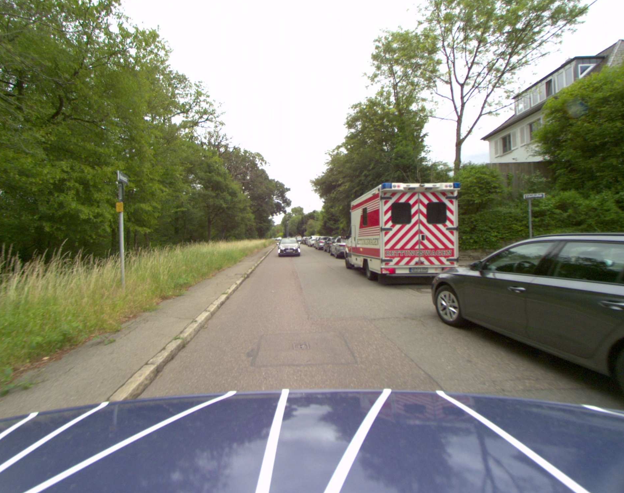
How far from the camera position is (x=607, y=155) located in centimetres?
1404

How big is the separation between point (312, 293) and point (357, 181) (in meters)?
17.3

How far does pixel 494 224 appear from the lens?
14.6m

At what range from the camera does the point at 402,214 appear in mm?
12210

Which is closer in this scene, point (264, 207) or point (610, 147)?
point (610, 147)

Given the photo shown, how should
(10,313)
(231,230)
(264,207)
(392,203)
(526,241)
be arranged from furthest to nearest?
(264,207) → (231,230) → (526,241) → (392,203) → (10,313)

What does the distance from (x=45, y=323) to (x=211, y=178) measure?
895 inches

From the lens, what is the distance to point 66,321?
4.23 m

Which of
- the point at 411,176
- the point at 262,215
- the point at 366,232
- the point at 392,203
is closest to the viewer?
the point at 392,203

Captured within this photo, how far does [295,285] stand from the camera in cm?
1007

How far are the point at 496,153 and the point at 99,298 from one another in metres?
29.2

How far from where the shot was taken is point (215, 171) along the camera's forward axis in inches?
1033

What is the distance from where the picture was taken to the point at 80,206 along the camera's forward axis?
8.85 m

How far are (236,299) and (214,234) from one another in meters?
27.9

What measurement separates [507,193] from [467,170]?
2.21 m

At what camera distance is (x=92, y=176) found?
866cm

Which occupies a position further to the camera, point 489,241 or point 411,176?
point 411,176

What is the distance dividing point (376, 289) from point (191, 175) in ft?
75.3

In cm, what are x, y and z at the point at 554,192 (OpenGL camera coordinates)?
(1082, 245, -1457)

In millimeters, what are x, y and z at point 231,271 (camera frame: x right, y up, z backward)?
(-3894, -1168, -14120)

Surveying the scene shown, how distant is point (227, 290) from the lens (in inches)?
351

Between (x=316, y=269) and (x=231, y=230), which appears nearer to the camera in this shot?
(x=316, y=269)

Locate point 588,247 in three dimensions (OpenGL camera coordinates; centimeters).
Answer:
(1122, -2, -1340)
